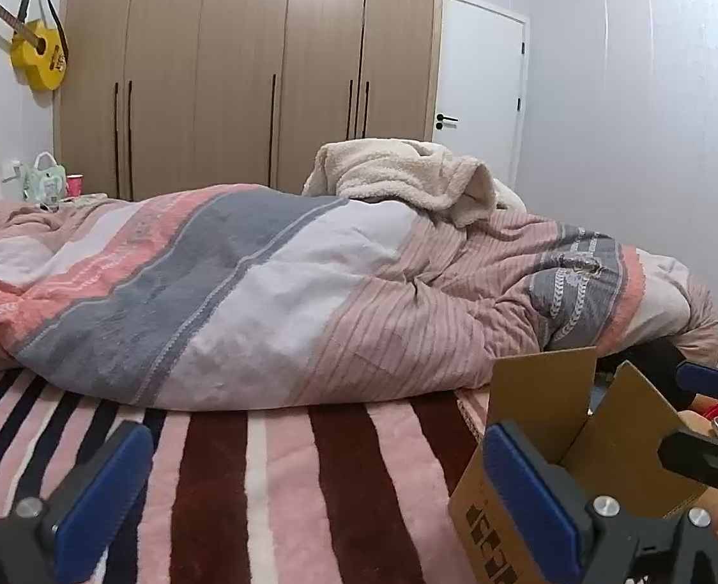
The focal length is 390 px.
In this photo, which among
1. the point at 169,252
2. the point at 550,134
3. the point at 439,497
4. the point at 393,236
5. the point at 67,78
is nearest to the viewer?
the point at 439,497

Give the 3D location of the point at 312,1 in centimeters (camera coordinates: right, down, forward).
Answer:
(-19.9, -152.5, 163.4)

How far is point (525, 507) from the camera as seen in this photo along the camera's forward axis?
8.1 cm

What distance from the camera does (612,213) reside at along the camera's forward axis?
1.951 meters

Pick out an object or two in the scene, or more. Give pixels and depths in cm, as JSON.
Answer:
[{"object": "box", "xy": [543, 400], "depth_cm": 31.8}]

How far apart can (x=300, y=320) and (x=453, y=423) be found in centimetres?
23.3

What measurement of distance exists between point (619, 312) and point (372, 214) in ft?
1.496

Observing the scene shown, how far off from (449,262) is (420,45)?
5.658 feet

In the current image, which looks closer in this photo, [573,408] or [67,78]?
[573,408]

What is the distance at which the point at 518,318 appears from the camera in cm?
55.7

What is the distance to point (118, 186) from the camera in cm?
179.0

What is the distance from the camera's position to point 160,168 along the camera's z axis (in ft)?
5.970

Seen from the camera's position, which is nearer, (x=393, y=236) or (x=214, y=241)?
(x=214, y=241)

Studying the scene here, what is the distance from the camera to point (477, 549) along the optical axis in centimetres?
28.5

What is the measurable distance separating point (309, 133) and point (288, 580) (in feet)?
6.605

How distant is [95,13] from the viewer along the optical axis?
1331 mm

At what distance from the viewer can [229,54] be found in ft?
5.450

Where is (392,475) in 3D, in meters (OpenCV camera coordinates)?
(0.039, 0.193, 0.383)
